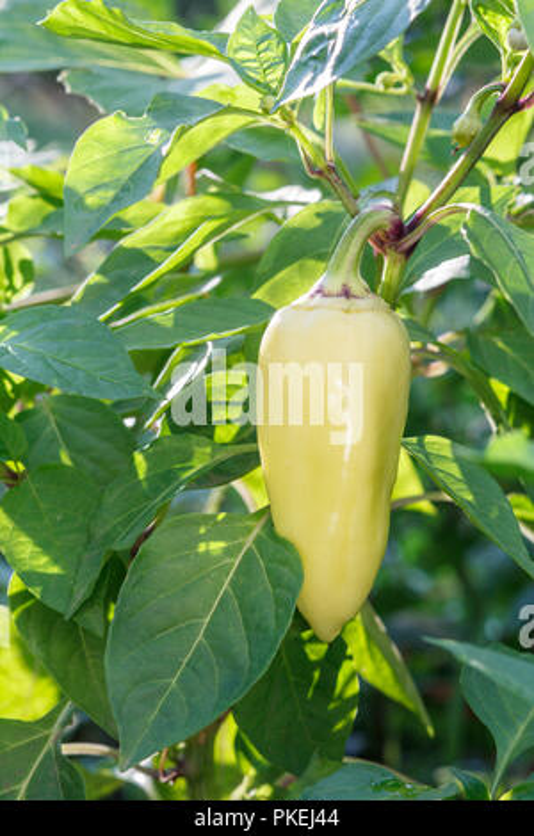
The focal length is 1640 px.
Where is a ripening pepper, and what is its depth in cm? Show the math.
Pixel: (333, 447)
Edge pixels: (330, 639), (347, 230)
Size in the image = sqrt((347 - 330)**2 + (639 - 230)**2) = 409 px
Physical size ~ 13.1 cm
Depth = focal length * physical size / size in the image = 1640 * 13.1 / 409 = 52.5 cm
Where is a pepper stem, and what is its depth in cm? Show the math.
Pixel: (353, 255)
Edge pixels: (331, 294), (381, 207)
Size in the image = sqrt((381 - 331)**2 + (294 - 207)**2) = 100 px
Physical size ~ 3.3 cm
Depth = focal length * physical size / size in the image = 1640 * 3.3 / 100 = 54.1 cm
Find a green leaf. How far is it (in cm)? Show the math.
Pixel: (196, 625)
Edge pixels: (123, 765), (260, 513)
Size in the image = sqrt((260 - 123)**2 + (765 - 513)**2) = 287 px
Physical size ~ 9.2 cm
Depth = focal length * physical size / size in the image = 1640 * 9.2 / 287 = 52.6 cm
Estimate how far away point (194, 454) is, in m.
0.557
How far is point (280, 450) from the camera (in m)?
0.530
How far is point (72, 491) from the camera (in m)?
0.574
